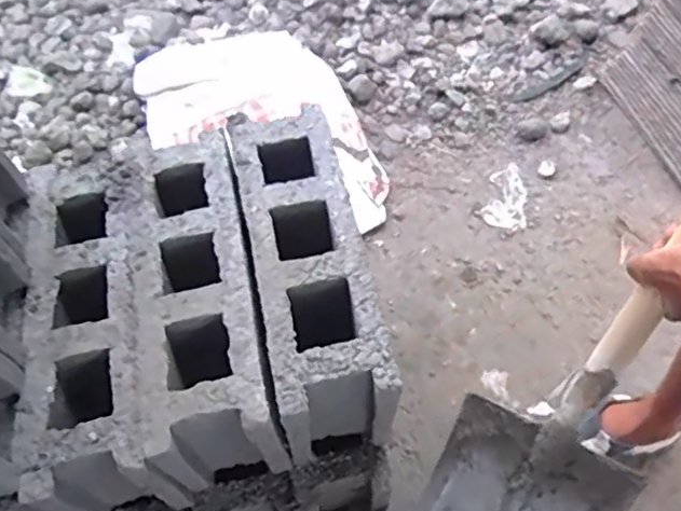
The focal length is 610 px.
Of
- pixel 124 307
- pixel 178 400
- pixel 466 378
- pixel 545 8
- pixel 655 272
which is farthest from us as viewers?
pixel 545 8

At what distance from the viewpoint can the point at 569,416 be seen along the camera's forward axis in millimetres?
686

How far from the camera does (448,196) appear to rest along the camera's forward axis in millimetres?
1246

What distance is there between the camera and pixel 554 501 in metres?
0.779

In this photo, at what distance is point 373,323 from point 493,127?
33.61 inches

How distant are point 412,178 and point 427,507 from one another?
682mm

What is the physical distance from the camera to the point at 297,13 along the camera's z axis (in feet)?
5.080

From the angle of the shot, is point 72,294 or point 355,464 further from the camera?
point 355,464

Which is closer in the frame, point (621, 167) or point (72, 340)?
point (72, 340)

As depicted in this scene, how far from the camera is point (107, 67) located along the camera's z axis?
1.488 meters

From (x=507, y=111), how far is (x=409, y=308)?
0.558 metres

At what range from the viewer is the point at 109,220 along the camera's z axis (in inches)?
28.27

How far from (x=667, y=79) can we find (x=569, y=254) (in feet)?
1.528

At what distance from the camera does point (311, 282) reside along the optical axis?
2.138 ft

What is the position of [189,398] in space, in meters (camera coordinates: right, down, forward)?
(-0.146, 0.139, 0.592)

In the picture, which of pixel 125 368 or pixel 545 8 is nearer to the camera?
pixel 125 368

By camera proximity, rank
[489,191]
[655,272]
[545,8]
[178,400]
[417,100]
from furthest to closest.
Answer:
[545,8] > [417,100] > [489,191] > [178,400] > [655,272]

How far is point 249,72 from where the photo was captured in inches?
53.08

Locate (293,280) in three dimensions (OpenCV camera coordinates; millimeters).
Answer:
(-50, 27, 649)

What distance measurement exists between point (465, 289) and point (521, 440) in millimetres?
388

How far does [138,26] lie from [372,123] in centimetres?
68.0

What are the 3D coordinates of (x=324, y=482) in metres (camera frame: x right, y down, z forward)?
(-0.020, 0.277, 0.743)

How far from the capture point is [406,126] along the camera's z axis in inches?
53.29
